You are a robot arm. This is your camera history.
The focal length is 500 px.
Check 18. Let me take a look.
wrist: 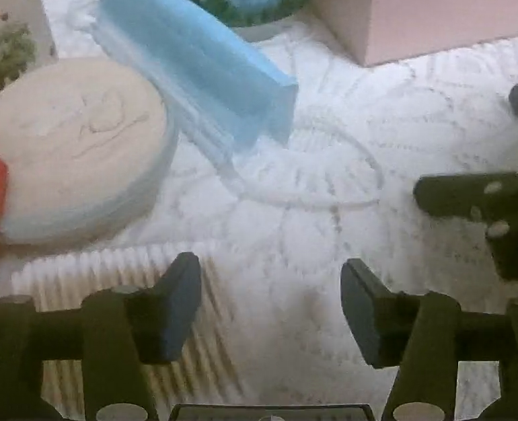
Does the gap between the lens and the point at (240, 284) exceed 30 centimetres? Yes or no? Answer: no
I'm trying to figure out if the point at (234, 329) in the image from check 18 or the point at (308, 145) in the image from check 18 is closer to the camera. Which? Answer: the point at (234, 329) in the image from check 18
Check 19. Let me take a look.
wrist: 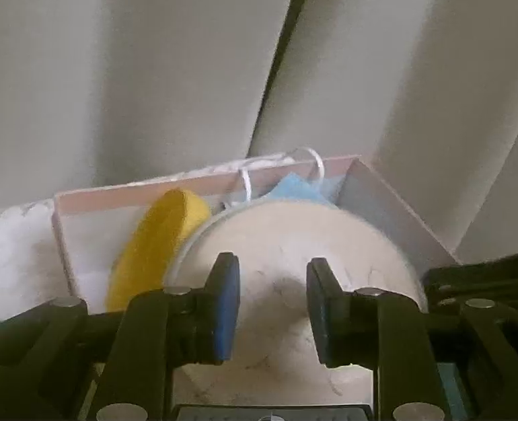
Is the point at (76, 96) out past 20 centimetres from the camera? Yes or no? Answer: yes
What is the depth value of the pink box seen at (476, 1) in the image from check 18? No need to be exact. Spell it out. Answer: twenty-five centimetres
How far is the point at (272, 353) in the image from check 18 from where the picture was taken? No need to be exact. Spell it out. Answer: seventeen centimetres
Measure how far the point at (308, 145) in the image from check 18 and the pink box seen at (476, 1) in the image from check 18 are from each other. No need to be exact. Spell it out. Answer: fourteen centimetres
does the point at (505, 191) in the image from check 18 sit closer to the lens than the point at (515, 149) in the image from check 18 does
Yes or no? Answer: yes
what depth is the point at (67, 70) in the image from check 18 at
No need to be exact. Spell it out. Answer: twenty-two centimetres
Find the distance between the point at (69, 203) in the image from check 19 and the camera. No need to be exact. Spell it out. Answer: twenty-eight centimetres
